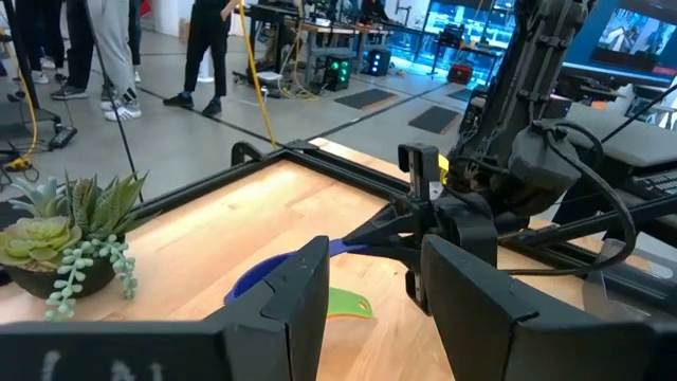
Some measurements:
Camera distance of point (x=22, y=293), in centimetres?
36
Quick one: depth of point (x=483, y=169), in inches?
14
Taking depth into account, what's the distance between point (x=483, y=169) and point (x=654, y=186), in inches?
25
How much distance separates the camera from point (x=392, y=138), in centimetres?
366
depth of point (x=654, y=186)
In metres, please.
0.73
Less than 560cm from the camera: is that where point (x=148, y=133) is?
yes
